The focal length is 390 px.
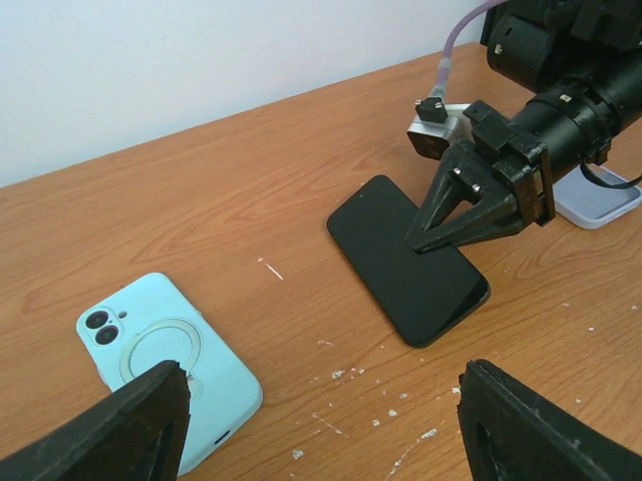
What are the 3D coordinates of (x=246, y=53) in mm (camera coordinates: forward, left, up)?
(492, 90, 237)

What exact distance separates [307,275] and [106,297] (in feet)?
0.56

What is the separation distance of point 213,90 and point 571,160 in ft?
1.35

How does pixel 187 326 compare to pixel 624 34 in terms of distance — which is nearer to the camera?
pixel 624 34

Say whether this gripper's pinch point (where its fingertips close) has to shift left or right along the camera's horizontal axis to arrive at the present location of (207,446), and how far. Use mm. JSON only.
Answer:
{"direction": "left", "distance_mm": 67}

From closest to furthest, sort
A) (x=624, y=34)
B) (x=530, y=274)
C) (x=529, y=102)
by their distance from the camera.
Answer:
1. (x=624, y=34)
2. (x=529, y=102)
3. (x=530, y=274)

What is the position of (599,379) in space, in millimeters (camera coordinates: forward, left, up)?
(255, -185, -91)

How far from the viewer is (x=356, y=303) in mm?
309

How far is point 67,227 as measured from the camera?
389 millimetres

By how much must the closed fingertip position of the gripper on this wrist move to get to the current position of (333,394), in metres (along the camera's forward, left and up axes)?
(0.166, -0.009, -0.067)

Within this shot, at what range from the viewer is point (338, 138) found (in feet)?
1.54

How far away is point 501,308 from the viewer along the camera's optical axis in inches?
11.68

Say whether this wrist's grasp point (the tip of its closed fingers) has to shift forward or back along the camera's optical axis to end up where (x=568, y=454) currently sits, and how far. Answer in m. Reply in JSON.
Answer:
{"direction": "back", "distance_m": 0.040}

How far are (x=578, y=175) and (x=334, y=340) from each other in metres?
0.30

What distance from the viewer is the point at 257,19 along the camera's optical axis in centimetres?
47.1

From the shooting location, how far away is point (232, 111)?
534 millimetres

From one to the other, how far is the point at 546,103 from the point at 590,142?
3.9 cm

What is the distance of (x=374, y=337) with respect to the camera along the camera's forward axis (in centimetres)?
28.7

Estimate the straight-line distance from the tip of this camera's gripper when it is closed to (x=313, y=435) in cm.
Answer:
17.2

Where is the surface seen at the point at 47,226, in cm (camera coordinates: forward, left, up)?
(39.2, 27.3, 1.5)

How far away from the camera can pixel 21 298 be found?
0.33 meters

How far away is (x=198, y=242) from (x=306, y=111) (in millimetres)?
250

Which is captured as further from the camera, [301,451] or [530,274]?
[530,274]

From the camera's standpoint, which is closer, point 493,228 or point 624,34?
point 624,34

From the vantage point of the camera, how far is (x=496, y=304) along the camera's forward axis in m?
0.30

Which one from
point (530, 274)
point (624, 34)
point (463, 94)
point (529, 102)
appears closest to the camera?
point (624, 34)

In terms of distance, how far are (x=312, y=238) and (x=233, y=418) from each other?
169 millimetres
